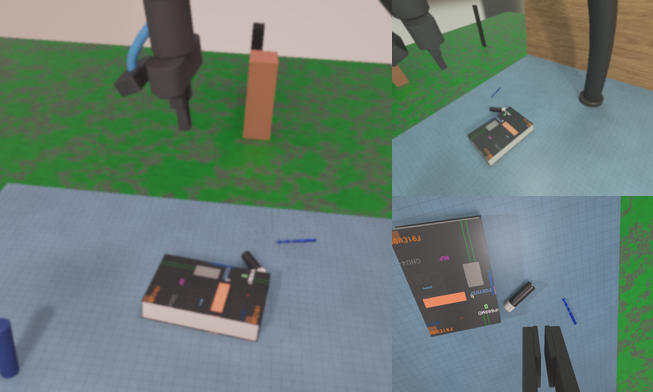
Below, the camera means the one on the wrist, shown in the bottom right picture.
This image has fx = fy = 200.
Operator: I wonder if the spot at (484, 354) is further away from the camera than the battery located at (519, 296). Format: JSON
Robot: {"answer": true}
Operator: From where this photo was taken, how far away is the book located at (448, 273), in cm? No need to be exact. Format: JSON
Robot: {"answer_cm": 29}
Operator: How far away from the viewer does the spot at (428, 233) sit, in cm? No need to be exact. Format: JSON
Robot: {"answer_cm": 26}
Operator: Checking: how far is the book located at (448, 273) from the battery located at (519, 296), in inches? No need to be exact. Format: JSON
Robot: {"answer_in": 5}
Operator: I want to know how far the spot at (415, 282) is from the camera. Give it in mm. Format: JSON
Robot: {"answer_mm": 288}
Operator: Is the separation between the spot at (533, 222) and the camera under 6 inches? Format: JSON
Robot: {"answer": false}
